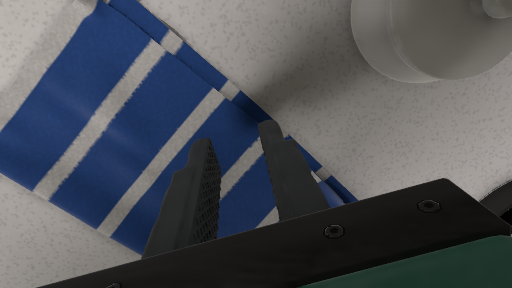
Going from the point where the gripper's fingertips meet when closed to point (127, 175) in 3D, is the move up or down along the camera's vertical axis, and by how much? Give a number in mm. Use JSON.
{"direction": "down", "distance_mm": 21}

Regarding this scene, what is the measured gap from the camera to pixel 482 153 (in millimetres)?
262

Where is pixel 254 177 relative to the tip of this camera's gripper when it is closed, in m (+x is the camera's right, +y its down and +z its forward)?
(0.009, 0.024, 0.059)

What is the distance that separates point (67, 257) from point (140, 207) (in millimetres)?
75

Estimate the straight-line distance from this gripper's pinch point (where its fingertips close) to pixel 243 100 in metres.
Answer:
0.052

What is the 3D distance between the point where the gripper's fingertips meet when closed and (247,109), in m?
0.050

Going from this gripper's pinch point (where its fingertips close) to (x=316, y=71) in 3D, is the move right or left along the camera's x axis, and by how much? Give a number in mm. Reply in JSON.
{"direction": "right", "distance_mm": 54}

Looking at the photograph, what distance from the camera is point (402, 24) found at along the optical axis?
6.04 inches

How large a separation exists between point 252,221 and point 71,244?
0.144m

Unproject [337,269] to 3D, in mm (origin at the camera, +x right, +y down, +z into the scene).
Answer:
(15, 23, 58)

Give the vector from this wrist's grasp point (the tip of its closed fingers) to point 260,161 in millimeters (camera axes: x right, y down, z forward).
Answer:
(13, 11, 55)

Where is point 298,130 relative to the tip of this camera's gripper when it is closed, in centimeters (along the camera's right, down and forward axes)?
(4.2, -1.3, 5.3)

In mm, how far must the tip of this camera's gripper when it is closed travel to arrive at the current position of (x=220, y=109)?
49

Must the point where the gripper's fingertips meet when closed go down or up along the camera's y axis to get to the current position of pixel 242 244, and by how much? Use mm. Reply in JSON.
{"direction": "down", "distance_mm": 20}

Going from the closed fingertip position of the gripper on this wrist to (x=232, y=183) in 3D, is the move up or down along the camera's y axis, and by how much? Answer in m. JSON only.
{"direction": "down", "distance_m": 0.028}

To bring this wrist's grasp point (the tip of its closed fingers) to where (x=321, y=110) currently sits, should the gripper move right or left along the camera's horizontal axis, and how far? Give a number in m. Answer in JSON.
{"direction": "right", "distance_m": 0.059}

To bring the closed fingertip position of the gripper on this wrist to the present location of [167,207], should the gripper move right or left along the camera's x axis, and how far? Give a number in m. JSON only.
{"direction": "left", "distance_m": 0.023}

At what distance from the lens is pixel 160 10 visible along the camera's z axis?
20.2cm

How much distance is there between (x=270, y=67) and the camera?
22.1 centimetres

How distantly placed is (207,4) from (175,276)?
0.182 metres
